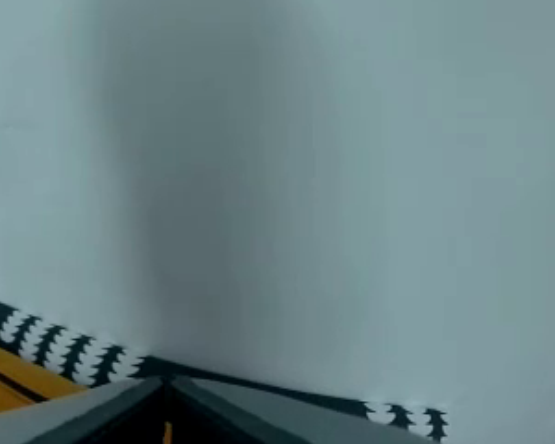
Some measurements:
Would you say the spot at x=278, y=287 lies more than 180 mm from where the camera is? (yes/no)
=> Yes
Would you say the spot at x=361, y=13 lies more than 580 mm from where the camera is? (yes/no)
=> No
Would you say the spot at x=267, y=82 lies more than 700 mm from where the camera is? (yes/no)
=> No
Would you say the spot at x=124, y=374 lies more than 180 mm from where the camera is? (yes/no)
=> Yes
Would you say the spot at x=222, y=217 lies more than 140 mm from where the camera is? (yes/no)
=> Yes
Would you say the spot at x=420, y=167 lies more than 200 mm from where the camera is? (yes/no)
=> Yes
